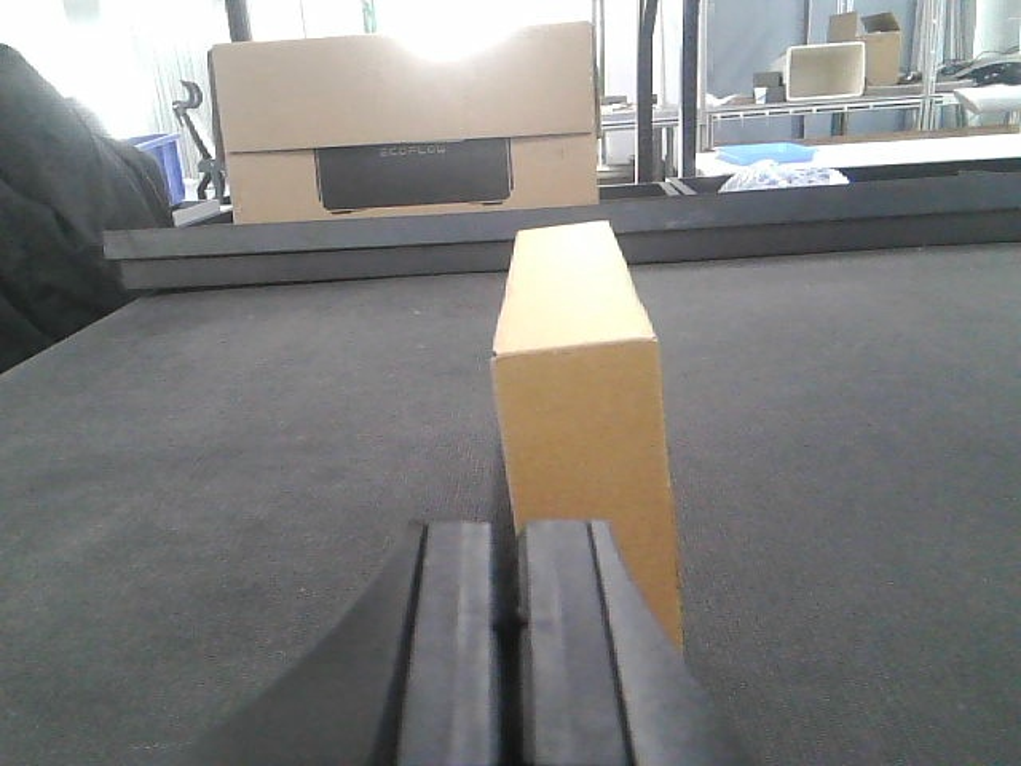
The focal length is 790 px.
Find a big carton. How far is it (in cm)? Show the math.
Location: (402, 141)
Endpoints: (222, 136), (595, 112)
Span in pixels = sqrt((595 - 222)^2 + (136 - 112)^2) = 374 px
Physical span: about 45.8 cm
Depth = focal length * physical span / span in pixels = 790 * 45.8 / 374 = 96.7 cm
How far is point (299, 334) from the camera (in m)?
0.808
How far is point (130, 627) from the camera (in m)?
0.373
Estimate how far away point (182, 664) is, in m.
0.344
